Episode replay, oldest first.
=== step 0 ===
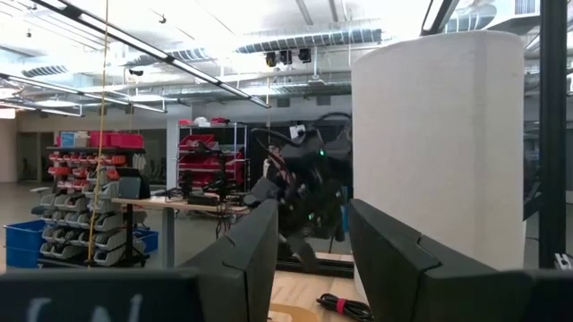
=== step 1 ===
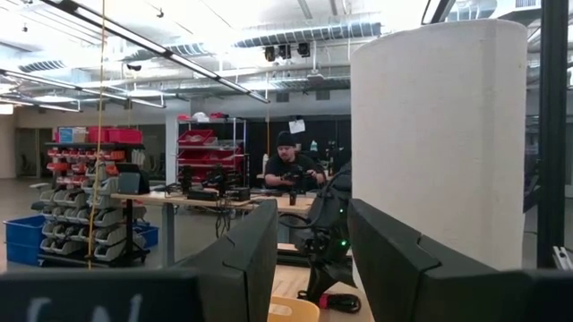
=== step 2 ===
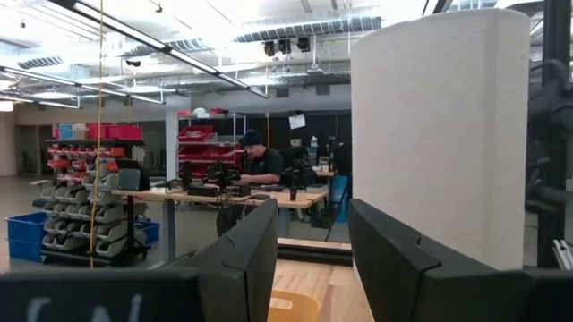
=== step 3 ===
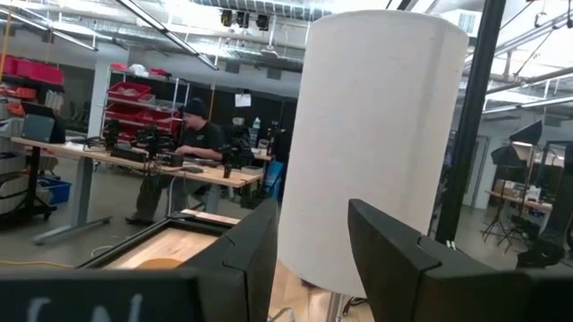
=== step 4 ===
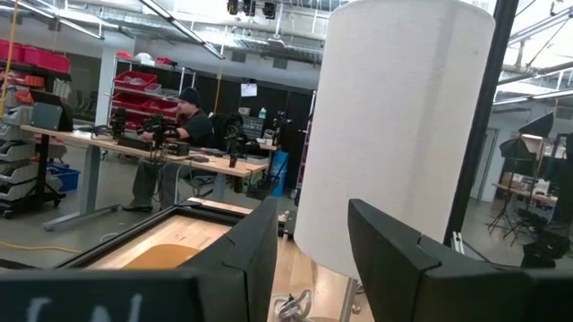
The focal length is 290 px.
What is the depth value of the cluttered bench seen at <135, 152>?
2.13 metres

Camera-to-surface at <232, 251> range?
0.07 metres

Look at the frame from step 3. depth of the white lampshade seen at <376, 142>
0.25 metres

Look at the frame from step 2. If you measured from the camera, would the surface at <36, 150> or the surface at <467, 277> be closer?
The surface at <467, 277>

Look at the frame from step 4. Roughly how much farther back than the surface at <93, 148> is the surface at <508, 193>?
1.43 metres

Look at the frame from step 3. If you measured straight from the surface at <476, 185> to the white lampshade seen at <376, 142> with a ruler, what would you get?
5.28 metres

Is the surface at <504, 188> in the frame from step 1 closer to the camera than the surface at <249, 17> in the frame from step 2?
Yes

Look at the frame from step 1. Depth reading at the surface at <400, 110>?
0.26 metres

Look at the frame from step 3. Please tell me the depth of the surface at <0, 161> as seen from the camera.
2.31 metres

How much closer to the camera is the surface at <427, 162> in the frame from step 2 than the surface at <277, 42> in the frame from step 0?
3.48 metres

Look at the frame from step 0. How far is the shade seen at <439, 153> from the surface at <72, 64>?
5.40 metres

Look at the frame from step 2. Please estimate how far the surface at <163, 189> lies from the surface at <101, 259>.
0.95 metres

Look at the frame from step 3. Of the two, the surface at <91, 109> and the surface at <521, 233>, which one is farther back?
The surface at <91, 109>

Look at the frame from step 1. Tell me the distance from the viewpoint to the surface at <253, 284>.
0.06 metres

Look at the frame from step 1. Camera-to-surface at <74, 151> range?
2.94 metres

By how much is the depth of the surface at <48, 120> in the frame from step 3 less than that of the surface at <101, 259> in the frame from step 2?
0.52 metres

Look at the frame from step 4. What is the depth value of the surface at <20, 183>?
2.45 metres

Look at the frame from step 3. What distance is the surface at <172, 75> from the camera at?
4.96 metres

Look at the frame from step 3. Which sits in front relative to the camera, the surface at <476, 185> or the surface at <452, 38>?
The surface at <452, 38>

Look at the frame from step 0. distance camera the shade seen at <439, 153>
0.24 metres

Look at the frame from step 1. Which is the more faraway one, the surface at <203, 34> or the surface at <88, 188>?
The surface at <203, 34>

